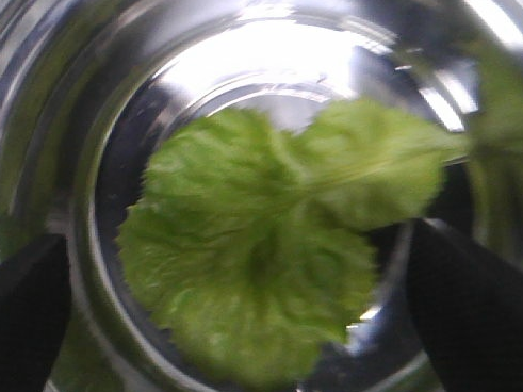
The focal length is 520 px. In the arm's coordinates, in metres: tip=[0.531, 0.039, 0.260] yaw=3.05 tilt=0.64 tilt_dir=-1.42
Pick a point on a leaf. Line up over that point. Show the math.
Leaf: pixel (246, 255)
Spot straight below the gripper: (276, 258)
Error right in the picture ≈ -0.014 m
Error up in the picture ≈ 0.001 m
Picture right, in the arm's axes = (cos(yaw), sin(yaw)) = (cos(3.05), sin(3.05)) = (-0.996, 0.091)
Picture up, in the arm's axes = (-sin(yaw), cos(yaw)) = (-0.091, -0.996)
Move = error right × picture right + error up × picture up = -0.014 × (-0.996, 0.091) + 0.001 × (-0.091, -0.996) = (0.014, -0.002) m
New position = tip + move = (0.531, 0.039) + (0.014, -0.002) = (0.545, 0.037) m
Distance to move = √(0.014² + (-0.002)²) = 0.014 m
Lined up to begin with (within 0.02 m)? 0.014 < 0.02, so yes
